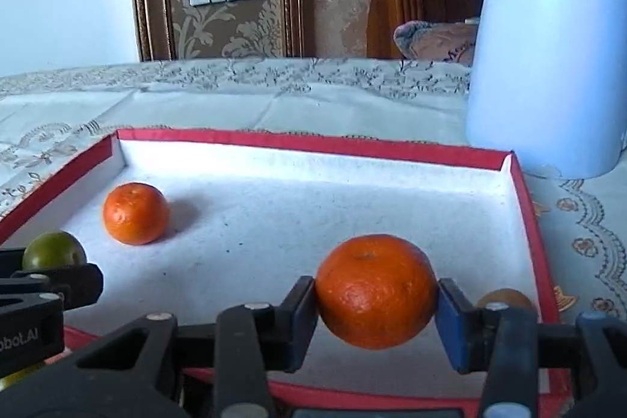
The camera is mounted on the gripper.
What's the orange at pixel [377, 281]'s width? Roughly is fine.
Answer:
It measures about 4 centimetres.
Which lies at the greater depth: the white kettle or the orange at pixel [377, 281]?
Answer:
Probably the white kettle.
